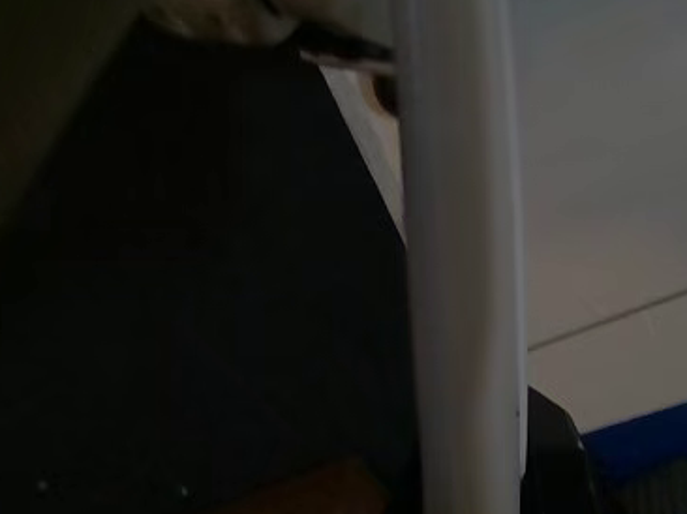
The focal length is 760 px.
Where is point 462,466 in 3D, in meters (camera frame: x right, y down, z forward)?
(0.010, 0.017, 0.059)

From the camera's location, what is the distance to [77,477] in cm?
81.7

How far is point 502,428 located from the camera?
59 millimetres

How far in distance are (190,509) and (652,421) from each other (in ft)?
1.581

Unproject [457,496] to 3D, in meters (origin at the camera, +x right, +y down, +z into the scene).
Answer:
(0.009, 0.019, 0.059)

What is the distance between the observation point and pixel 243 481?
77.9 centimetres

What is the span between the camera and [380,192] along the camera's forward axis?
0.626 metres

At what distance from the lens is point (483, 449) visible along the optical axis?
5.9 cm

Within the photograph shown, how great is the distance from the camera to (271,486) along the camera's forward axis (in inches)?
30.46

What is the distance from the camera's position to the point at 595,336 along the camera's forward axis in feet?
2.208

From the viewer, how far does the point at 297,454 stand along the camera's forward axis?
75.4cm

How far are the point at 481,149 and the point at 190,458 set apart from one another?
77.3 cm

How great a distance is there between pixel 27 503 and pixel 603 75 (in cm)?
72.7

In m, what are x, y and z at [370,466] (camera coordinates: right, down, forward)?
(0.028, 0.206, 0.741)

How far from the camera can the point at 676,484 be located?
682 mm
